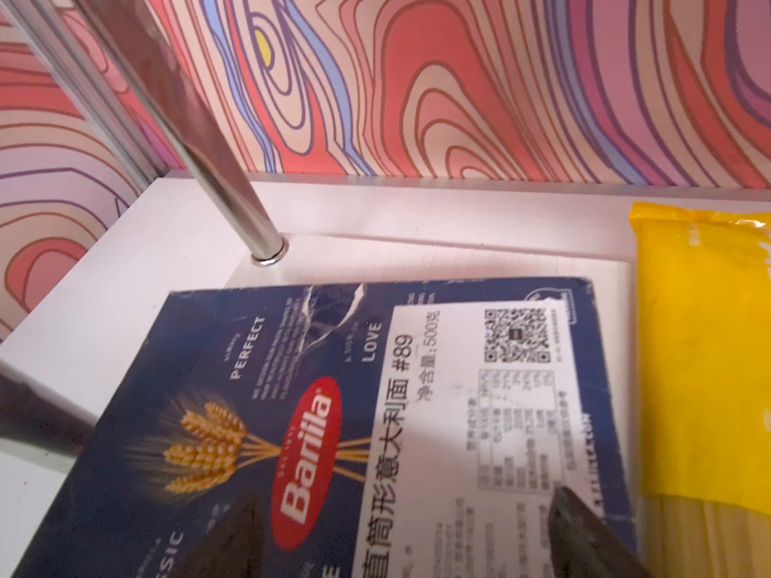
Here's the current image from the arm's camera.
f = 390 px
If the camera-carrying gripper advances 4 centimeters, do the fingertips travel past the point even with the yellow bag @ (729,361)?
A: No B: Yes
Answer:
A
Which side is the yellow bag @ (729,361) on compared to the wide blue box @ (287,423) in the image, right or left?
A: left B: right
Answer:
B
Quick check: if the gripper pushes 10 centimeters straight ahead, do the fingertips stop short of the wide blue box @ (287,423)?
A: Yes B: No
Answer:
B
